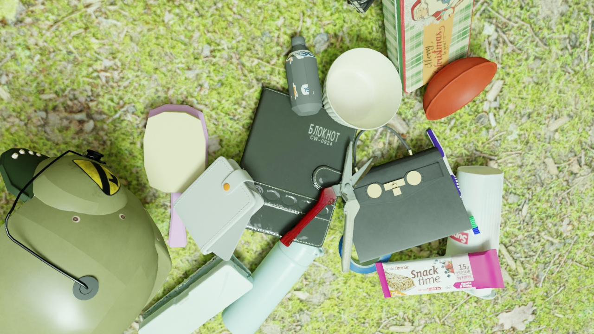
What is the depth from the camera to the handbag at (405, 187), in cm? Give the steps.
Edge pixels: (352, 241), (462, 200)
True size parallel to the image plane ≈ 18.8 cm
Apparent size = √((462 - 352)² + (241 - 200)²) = 117 px
Focal length ≈ 430 px
Depth = focal length · true size / apparent size = 430 · 18.8 / 117 = 69.1 cm
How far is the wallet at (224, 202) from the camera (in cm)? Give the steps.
Edge pixels: (252, 178), (193, 239)
True size parallel to the image plane ≈ 11.6 cm
Apparent size = √((252 - 193)² + (239 - 178)²) = 85 px
Depth = focal length · true size / apparent size = 430 · 11.6 / 85 = 58.7 cm
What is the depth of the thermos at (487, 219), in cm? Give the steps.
Edge pixels: (478, 165), (469, 294)
True size parallel to the image plane ≈ 22.2 cm
Apparent size = √((478 - 469)² + (294 - 165)²) = 129 px
Depth = focal length · true size / apparent size = 430 · 22.2 / 129 = 74.0 cm
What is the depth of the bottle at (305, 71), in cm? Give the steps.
Edge pixels: (297, 36), (308, 115)
True size parallel to the image plane ≈ 11.5 cm
Apparent size = √((308 - 297)² + (115 - 36)²) = 80 px
Depth = focal length · true size / apparent size = 430 · 11.5 / 80 = 61.8 cm
